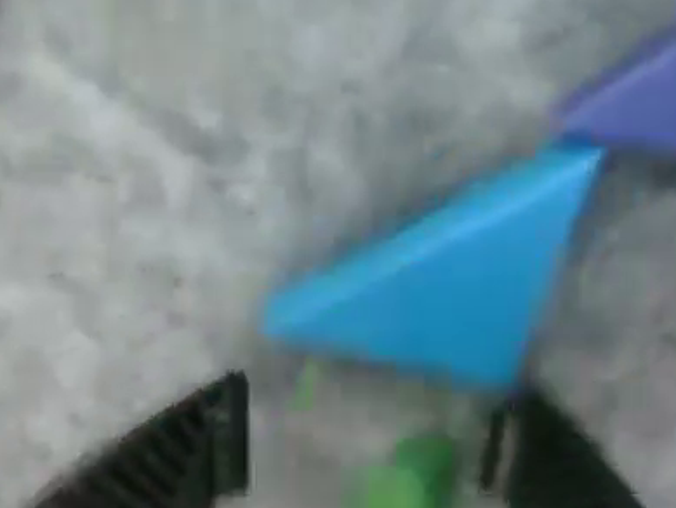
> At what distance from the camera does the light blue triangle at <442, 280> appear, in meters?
0.099 meters
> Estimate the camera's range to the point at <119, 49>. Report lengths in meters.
0.094 meters
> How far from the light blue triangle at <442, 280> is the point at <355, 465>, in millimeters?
46 millimeters
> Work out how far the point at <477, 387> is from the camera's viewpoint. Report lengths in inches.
4.7 inches
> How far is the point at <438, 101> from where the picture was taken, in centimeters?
9.5 centimeters
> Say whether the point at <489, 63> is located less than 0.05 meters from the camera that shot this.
No
